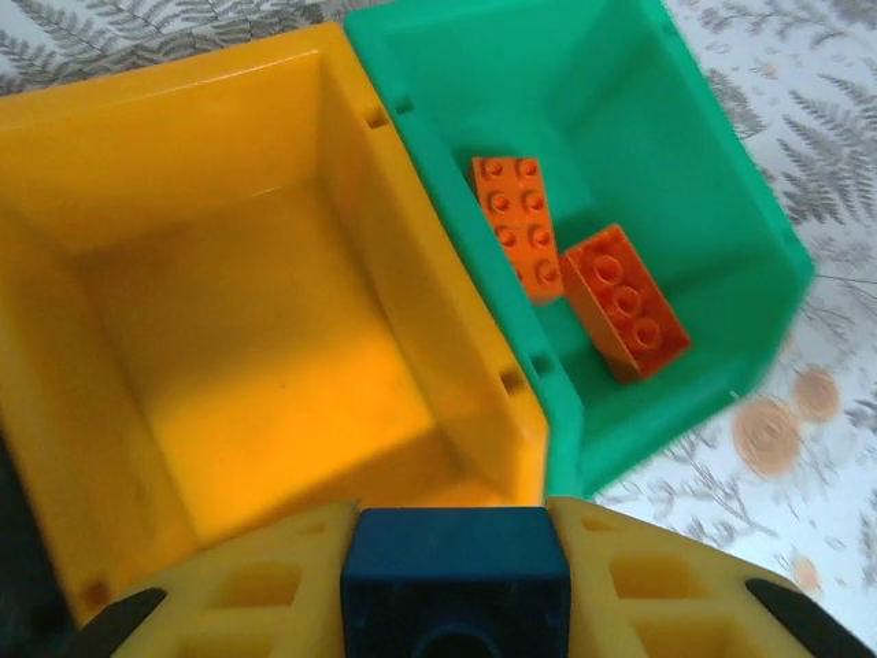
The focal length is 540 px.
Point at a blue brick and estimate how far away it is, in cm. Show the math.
Position in the image: (461, 583)
Endpoints: (341, 582), (569, 582)
Span in pixels = 569 - 341 = 228 px
Actual span ≈ 2.8 cm
Distance from the camera = focal length · actual span / span in pixels = 540 · 2.8 / 228 = 6.6 cm
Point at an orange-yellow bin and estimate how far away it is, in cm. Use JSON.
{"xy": [251, 335], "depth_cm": 21.0}
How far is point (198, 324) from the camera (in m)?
0.21
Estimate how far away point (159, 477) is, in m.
0.18
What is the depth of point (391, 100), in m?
0.16
